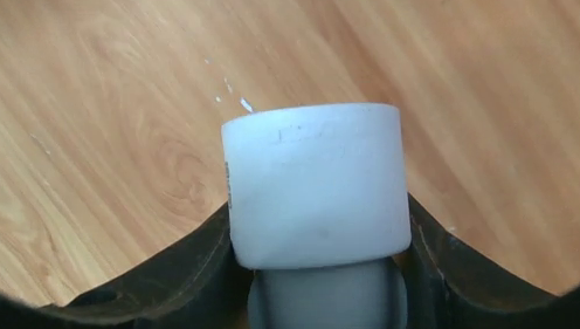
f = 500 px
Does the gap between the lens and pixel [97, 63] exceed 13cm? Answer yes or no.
Yes.

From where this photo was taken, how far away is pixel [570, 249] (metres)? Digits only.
0.242

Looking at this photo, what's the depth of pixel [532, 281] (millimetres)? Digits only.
248

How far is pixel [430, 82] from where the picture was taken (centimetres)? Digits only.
22.5

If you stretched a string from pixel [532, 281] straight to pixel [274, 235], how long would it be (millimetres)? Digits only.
202

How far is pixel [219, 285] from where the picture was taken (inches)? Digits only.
3.7

